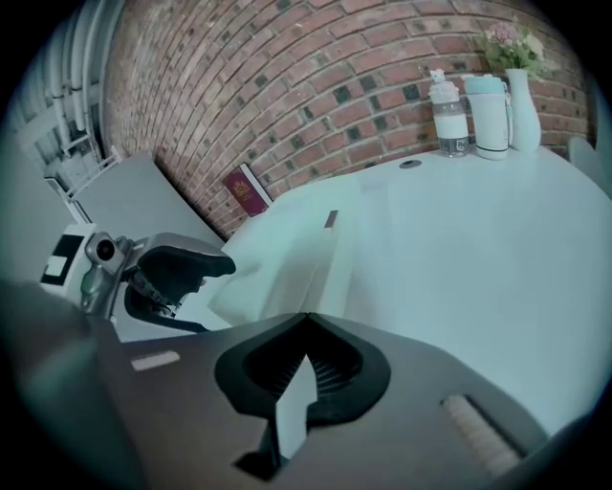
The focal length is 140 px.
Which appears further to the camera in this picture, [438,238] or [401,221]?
[401,221]

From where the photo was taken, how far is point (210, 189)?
2.217ft

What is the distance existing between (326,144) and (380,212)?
0.308 meters

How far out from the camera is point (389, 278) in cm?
15.7

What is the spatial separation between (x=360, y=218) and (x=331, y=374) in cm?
24.1

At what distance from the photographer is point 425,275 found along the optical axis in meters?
0.134

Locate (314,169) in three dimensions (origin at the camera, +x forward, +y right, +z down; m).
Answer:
(0.477, 0.017, -0.252)

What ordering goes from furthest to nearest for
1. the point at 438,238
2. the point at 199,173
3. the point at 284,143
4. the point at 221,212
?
the point at 221,212, the point at 199,173, the point at 284,143, the point at 438,238

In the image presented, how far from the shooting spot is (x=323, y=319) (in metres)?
0.094

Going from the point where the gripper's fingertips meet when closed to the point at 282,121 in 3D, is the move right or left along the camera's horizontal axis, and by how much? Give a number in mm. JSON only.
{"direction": "left", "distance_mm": 78}

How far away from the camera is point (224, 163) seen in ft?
1.771

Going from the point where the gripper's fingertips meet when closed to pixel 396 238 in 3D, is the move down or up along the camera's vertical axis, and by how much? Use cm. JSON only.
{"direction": "up", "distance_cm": 5.7}

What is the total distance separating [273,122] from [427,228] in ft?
1.672

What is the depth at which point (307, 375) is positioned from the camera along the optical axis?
11.8 cm

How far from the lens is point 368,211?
260 mm

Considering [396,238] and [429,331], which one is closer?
[429,331]

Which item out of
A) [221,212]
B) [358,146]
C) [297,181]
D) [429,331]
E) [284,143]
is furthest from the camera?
[221,212]

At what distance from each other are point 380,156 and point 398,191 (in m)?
0.208

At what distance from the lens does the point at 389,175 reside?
0.311 m

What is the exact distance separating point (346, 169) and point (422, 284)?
424 mm

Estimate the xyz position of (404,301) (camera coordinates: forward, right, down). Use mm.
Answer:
(129, 100, 63)

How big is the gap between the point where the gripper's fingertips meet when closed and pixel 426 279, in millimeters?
138

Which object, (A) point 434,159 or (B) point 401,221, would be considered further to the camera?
(A) point 434,159

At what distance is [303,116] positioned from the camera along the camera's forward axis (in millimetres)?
352

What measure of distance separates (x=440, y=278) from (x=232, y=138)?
0.698m

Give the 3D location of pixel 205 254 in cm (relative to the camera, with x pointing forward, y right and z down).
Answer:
(11.2, -9.3, 1.1)

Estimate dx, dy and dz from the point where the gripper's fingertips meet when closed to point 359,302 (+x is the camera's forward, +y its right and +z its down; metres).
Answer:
(0.049, 0.064, 0.018)
